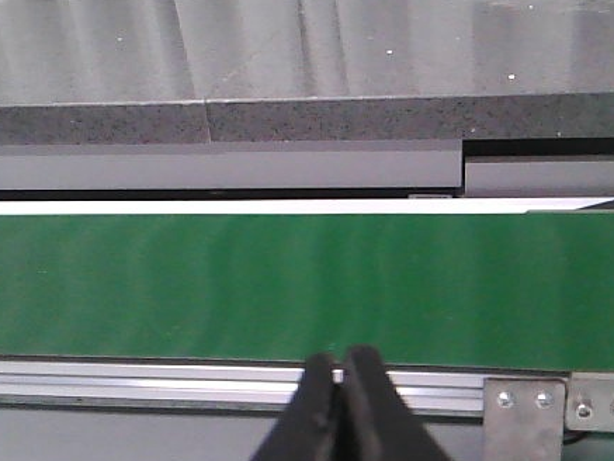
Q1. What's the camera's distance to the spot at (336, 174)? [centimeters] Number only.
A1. 62.7

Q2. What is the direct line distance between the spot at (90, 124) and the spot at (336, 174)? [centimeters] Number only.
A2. 22.5

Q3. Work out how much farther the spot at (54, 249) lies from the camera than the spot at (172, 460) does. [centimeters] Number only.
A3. 7.1

